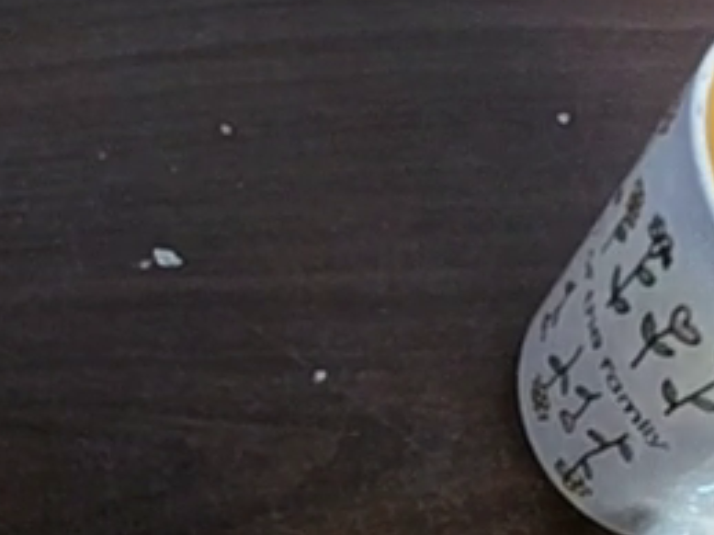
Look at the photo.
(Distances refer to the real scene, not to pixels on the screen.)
The point at [640, 130] to the point at [67, 100], how far? Use a full sentence.
=> In the real scene, the point at [640, 130] and the point at [67, 100] are separated by 191 millimetres, point to point.
The point at [685, 100] to the point at [4, 133], how far? Use a full sentence.
=> In the real scene, the point at [685, 100] and the point at [4, 133] are separated by 204 millimetres, point to point.
The point at [414, 417] to the point at [144, 208], how far? Use a full sentence.
=> In the real scene, the point at [414, 417] and the point at [144, 208] are separated by 99 millimetres, point to point.
How far off is the point at [277, 26] from whoever took this picture? Use a full sentence.
=> The camera is separated from the point at [277, 26] by 306 millimetres.
